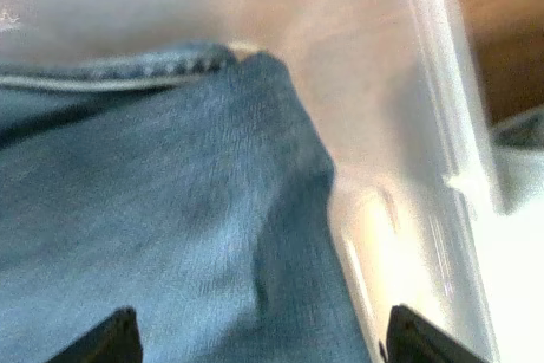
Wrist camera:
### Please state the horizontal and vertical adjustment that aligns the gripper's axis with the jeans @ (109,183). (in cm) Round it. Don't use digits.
left by five centimetres, up by two centimetres

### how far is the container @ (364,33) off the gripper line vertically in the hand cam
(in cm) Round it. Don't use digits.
up by six centimetres

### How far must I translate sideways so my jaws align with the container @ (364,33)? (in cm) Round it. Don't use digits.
right by six centimetres

